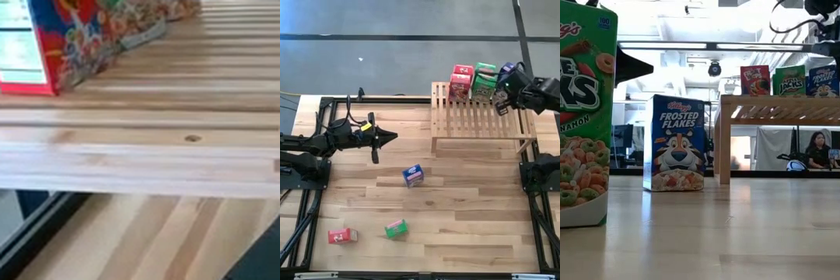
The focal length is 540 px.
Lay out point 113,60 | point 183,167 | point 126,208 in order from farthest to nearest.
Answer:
point 126,208 → point 113,60 → point 183,167

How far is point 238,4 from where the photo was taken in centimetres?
56.7

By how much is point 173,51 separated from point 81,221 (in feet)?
0.682

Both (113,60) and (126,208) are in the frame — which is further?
(126,208)

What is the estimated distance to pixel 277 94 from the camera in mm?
299

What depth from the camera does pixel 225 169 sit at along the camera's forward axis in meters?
0.248

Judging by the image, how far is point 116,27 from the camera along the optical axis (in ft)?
1.337

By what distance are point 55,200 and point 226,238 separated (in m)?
0.176

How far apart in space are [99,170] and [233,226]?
0.797ft

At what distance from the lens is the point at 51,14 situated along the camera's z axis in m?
0.341

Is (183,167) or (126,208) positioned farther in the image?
(126,208)

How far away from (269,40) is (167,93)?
13.2 cm

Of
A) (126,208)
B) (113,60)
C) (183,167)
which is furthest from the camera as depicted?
(126,208)

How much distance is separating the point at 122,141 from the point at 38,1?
11.3cm

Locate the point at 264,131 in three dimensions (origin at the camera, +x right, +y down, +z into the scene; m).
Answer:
(0.061, -0.005, 0.257)

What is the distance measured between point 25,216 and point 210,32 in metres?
0.302

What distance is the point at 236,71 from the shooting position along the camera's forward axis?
1.142 feet

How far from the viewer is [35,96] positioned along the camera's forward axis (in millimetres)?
356

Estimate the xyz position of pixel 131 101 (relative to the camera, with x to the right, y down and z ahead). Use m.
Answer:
(-0.004, -0.023, 0.323)

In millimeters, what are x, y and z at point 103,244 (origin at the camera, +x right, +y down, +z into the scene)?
(-30, 93, 496)

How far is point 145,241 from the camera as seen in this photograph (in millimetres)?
489

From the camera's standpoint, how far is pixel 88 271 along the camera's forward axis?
0.463 m
